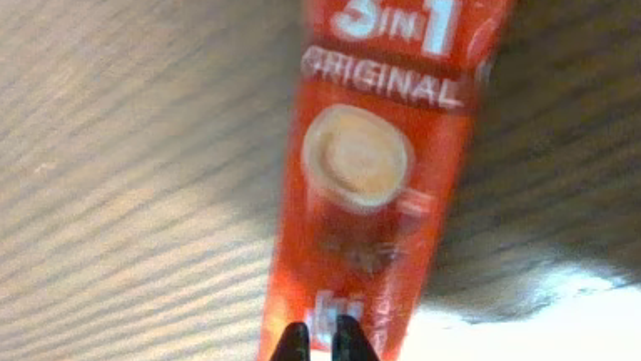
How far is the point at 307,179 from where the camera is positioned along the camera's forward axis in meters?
0.092

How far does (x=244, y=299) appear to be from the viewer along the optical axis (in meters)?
0.117

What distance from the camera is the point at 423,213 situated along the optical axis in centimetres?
8.8

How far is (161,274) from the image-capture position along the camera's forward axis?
124 mm

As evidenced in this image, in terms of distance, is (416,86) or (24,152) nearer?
(416,86)

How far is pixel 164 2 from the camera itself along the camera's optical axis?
10.2 cm

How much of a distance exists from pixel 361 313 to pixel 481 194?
29 millimetres

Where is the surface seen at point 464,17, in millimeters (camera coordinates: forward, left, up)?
(77, -21, 23)

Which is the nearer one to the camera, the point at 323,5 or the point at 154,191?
the point at 323,5

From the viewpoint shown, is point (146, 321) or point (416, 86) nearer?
point (416, 86)

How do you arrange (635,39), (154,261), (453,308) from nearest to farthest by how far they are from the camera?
(635,39)
(453,308)
(154,261)

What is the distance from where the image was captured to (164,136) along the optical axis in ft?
0.366

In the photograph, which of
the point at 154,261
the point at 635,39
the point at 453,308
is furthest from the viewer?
the point at 154,261

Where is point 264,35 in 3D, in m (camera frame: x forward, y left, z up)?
(0.097, 0.010, 0.026)

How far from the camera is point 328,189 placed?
3.55 inches

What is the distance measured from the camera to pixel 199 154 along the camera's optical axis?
0.110 m

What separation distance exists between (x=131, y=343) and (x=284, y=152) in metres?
0.069

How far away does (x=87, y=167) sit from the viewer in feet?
0.400

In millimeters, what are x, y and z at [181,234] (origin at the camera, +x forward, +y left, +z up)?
(118, 30, -12)

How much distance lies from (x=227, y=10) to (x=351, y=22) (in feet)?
0.091

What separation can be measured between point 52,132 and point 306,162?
6.7 cm
